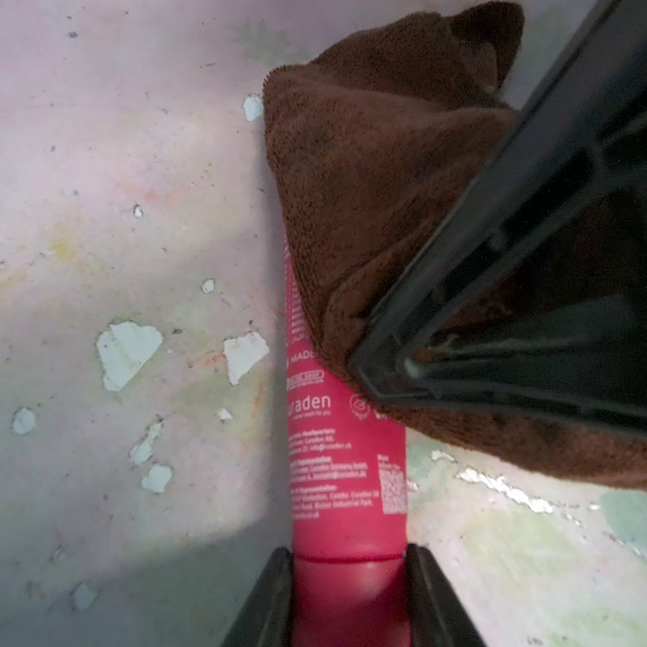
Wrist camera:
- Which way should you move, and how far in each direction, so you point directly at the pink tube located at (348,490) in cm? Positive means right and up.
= (-0.1, 1.9)
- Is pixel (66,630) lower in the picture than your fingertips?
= yes
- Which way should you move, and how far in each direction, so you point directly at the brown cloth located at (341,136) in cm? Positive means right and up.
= (-0.3, 9.1)
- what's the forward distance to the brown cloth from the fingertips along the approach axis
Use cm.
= 6.2
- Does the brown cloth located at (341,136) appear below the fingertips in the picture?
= no
